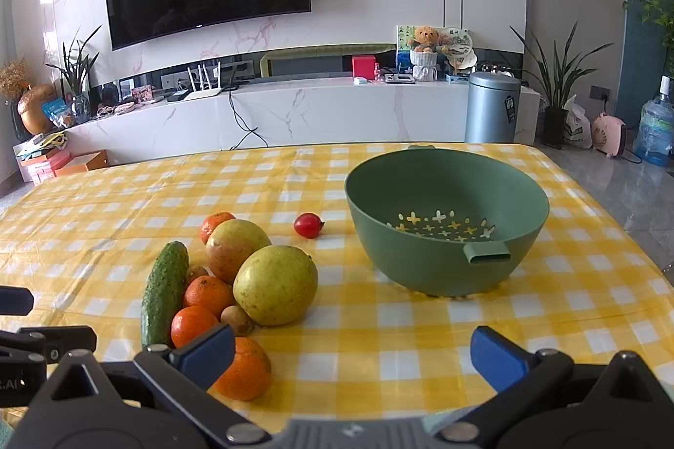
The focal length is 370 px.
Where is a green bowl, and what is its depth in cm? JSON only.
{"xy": [447, 222], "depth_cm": 42.8}
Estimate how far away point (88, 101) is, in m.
1.770
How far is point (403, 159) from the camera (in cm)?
41.0
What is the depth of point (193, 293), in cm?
29.3
